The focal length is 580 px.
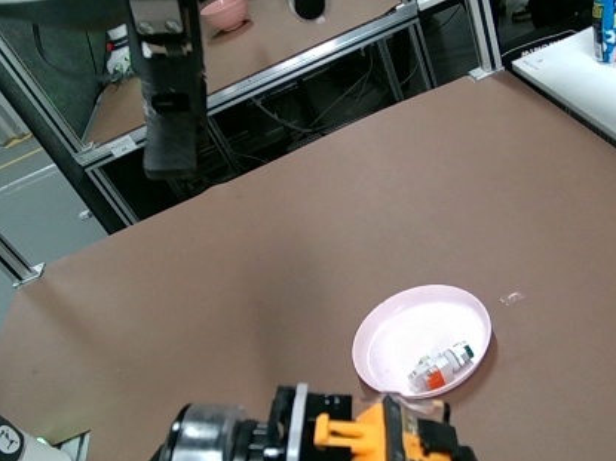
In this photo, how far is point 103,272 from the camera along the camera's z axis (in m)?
1.257

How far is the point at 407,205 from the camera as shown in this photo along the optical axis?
1.011 metres

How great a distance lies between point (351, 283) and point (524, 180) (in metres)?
0.340

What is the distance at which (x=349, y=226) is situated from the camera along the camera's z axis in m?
1.032

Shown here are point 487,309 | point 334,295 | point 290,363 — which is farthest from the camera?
point 334,295

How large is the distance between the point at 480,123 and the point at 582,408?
2.241ft

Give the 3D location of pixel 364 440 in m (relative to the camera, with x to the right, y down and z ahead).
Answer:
(0.012, 0.046, 0.123)

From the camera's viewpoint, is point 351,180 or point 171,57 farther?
point 351,180

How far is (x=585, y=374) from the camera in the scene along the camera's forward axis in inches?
24.31

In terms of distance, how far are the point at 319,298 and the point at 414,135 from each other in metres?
0.470

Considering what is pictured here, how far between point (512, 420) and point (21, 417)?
79.4 centimetres

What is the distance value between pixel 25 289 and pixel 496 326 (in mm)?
1070

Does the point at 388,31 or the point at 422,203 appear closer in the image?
the point at 422,203

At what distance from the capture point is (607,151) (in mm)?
906

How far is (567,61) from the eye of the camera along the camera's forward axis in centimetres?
118.5

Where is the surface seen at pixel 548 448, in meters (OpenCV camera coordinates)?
(0.251, 0.228, 0.568)

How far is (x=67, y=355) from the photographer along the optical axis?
106.3 cm

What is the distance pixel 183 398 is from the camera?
852 mm

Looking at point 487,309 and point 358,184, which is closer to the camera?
point 487,309

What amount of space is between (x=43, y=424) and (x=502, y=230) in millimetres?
786

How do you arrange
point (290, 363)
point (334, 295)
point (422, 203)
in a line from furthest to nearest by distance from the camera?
point (422, 203), point (334, 295), point (290, 363)

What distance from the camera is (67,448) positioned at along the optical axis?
85.6 cm

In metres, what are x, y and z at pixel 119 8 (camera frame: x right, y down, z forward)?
(-0.107, -0.128, 0.347)
